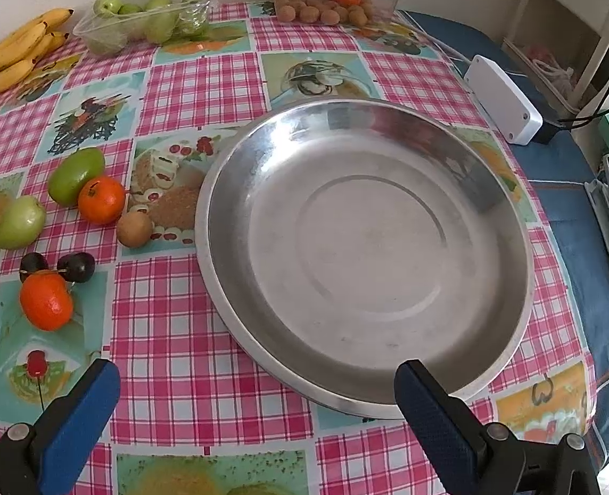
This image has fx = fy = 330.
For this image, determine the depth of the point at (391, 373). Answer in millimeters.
about 183 mm

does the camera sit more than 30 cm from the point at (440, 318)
no

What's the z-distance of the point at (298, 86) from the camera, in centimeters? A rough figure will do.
about 30 cm

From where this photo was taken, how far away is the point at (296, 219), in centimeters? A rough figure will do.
about 23 cm

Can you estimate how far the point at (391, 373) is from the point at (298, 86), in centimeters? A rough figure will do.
about 27 cm

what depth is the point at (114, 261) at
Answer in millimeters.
about 201 mm

